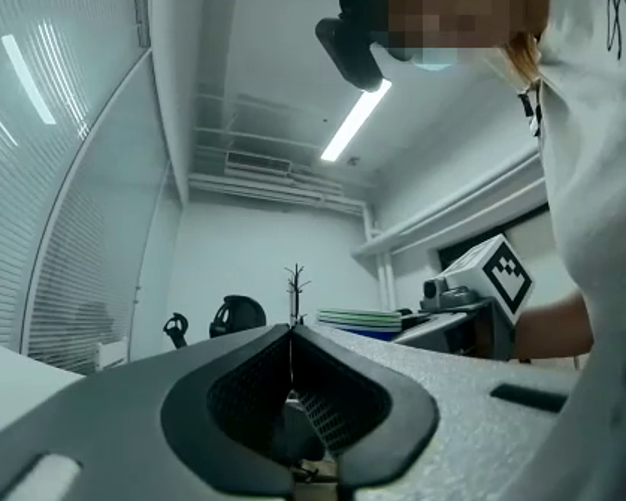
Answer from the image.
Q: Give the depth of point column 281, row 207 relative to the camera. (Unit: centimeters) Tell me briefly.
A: The distance between the lens and point column 281, row 207 is 361.8cm.
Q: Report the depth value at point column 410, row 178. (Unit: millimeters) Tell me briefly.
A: Point column 410, row 178 lies at roughly 3192mm from the camera.
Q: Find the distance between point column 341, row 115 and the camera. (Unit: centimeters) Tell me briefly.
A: From where the picture was taken, point column 341, row 115 is about 261.2cm away.
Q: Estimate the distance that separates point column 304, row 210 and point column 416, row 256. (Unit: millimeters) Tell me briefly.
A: The real-world distance between point column 304, row 210 and point column 416, row 256 is approximately 1947mm.
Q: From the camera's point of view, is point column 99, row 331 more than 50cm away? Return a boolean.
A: true
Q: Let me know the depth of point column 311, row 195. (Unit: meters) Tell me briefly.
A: The depth of point column 311, row 195 is 3.386m.
